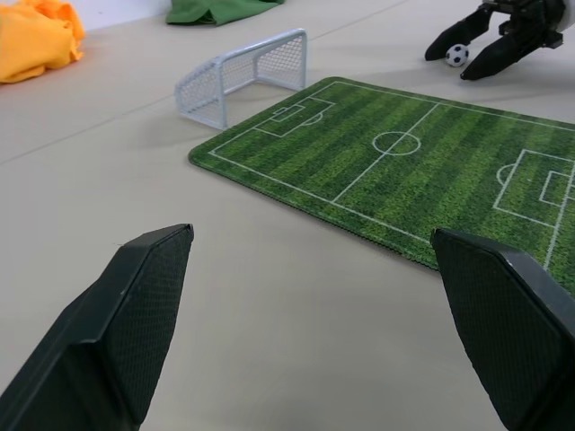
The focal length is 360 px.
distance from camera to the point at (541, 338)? Approximately 60 mm.
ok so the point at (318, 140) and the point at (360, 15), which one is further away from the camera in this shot The point at (360, 15), it's more distant.
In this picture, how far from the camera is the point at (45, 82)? The depth is 432 mm.
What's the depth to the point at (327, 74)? It's about 377 mm away.
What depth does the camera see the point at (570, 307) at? The camera is 61 mm from the point at (570, 307).
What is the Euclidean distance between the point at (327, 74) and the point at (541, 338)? Close to 361 mm.
